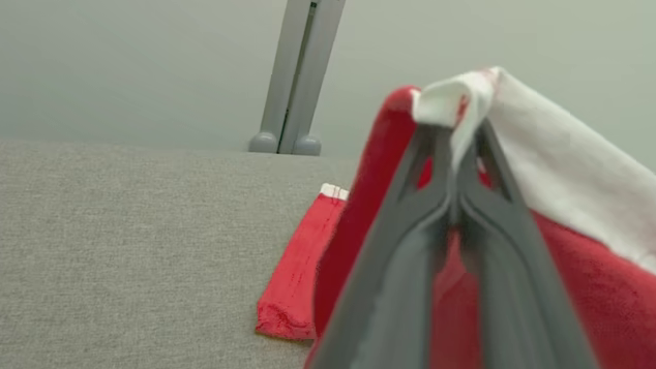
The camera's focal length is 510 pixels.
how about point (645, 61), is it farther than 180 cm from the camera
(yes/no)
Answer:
no
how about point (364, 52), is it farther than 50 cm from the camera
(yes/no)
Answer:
yes
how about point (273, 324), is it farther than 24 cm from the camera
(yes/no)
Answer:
yes
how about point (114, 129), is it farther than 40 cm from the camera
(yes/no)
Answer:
yes
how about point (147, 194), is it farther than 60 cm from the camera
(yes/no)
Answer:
no
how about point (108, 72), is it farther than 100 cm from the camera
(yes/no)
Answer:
no
